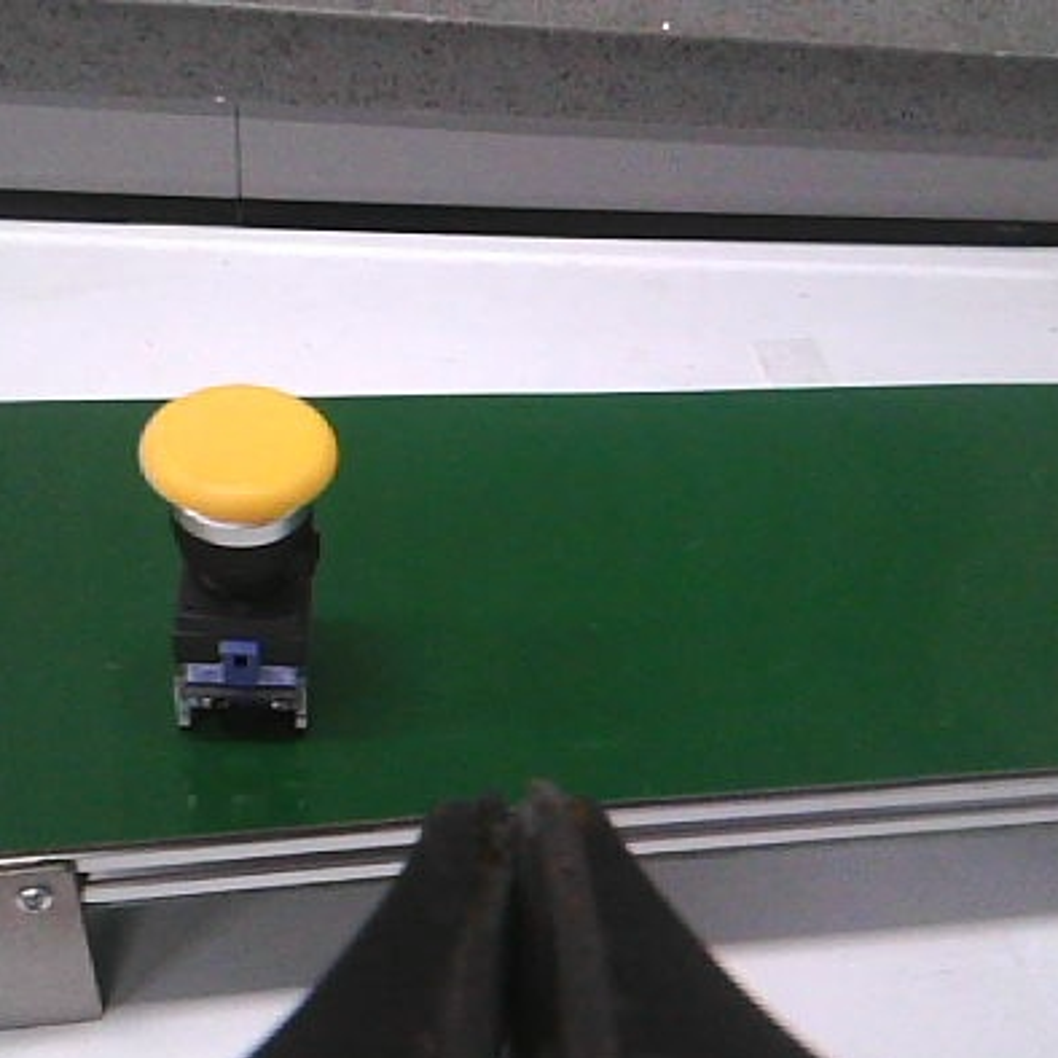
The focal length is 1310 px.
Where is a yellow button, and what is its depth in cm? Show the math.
Location: (237, 455)
Endpoints: (140, 453), (337, 453)
Apparent size = 337 - 140 = 197 px
Real size: about 3.9 cm
Depth = focal length * real size / apparent size = 1310 * 3.9 / 197 = 25.9 cm
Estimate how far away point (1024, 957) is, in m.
0.370
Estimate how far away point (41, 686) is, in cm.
30.7
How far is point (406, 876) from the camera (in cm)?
10.0
